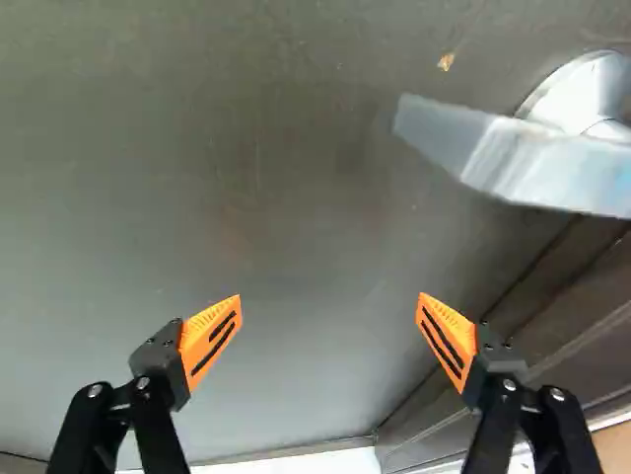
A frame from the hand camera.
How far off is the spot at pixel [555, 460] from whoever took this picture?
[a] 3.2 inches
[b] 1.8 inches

a

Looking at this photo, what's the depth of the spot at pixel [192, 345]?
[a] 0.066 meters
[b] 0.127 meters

b

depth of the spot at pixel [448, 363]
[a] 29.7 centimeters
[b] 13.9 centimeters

b

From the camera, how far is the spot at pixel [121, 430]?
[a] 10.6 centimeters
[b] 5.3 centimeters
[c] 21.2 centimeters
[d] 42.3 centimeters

a

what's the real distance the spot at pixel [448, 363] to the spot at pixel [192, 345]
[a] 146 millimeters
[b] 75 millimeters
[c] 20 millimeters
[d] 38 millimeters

a

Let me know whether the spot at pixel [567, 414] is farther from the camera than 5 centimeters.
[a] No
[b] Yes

b

